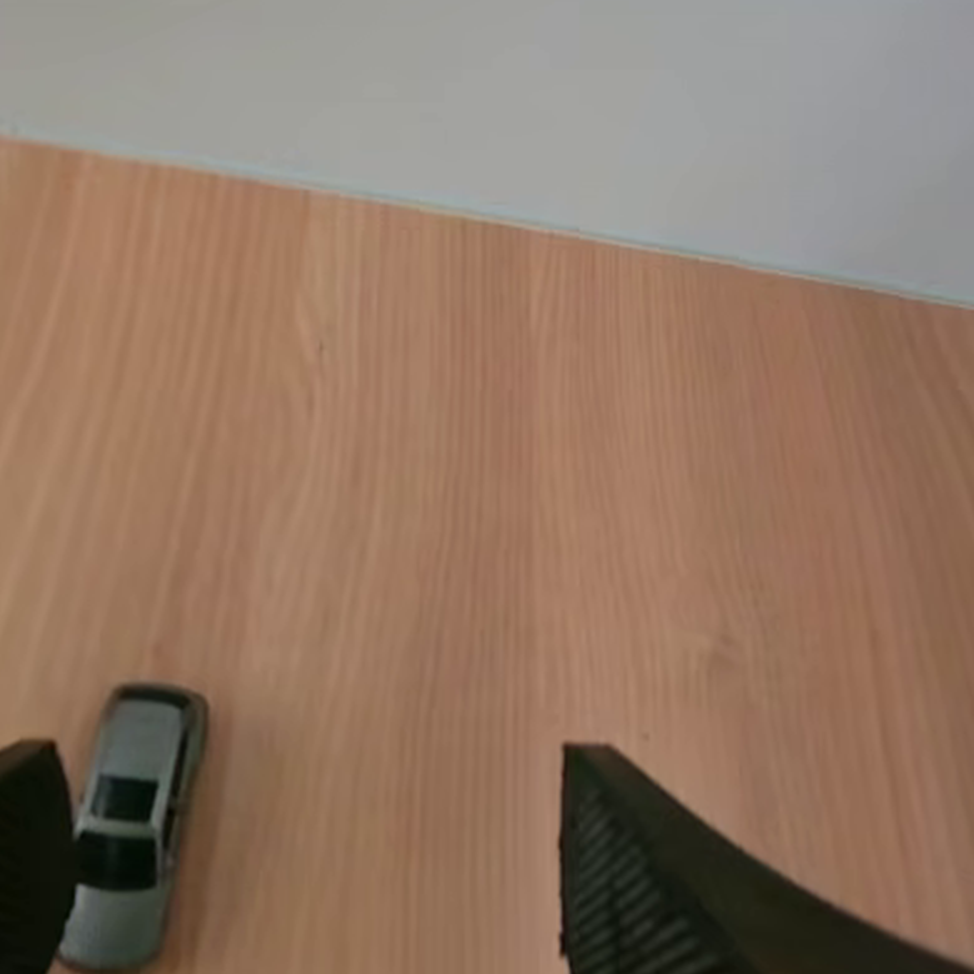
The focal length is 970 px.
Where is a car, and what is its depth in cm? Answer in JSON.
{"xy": [156, 723], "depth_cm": 23.6}
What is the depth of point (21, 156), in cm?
34.6
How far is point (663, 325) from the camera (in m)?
0.36
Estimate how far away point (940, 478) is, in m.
0.35
